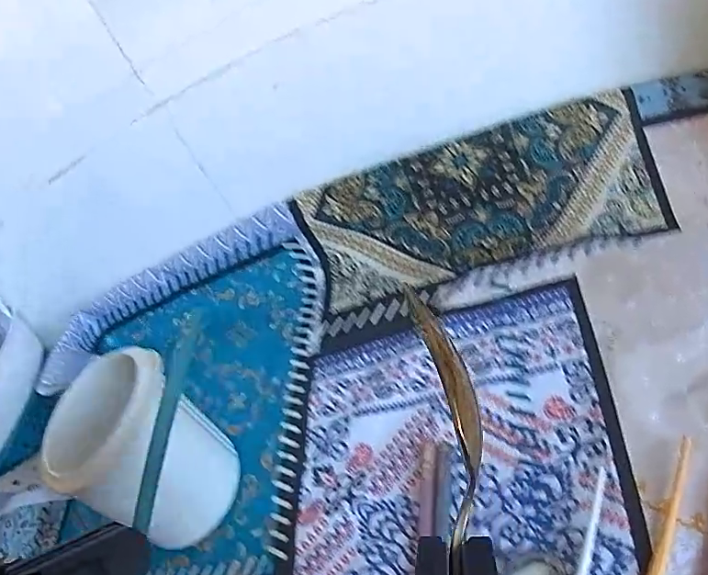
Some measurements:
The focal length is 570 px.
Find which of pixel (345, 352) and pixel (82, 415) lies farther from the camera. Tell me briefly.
Pixel (345, 352) is more distant.
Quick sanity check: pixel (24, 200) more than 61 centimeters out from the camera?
no
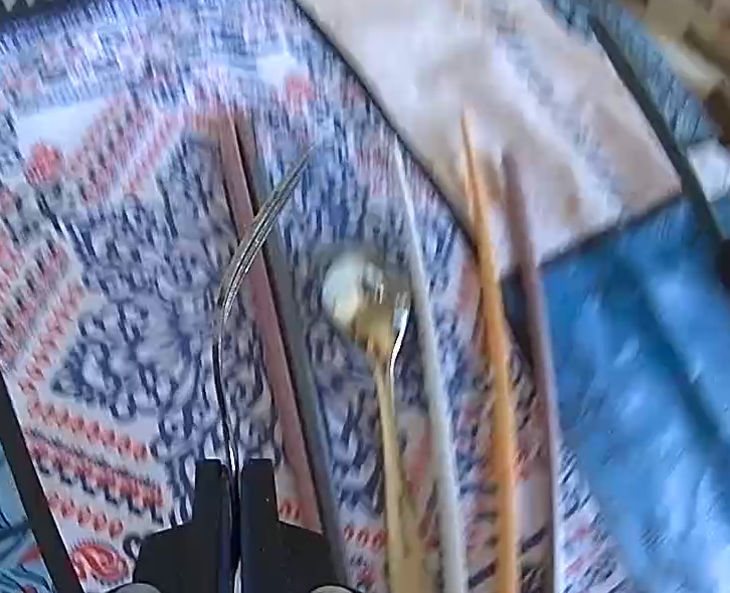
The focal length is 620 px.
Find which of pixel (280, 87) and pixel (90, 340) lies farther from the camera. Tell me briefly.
Pixel (280, 87) is more distant.
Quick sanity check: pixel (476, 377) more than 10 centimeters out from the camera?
yes
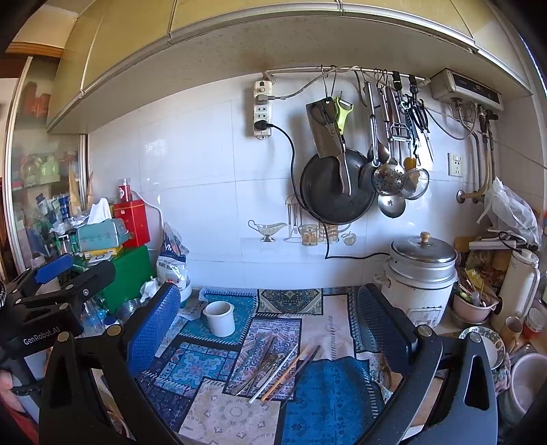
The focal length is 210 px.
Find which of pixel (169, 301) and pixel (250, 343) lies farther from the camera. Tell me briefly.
Pixel (250, 343) is more distant.
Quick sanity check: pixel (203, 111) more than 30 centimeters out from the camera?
yes
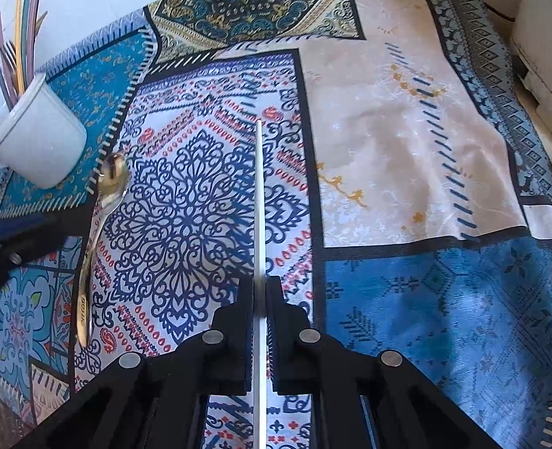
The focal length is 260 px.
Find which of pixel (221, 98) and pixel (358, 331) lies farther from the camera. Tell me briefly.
Pixel (221, 98) is more distant.
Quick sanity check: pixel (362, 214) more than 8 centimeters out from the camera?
yes
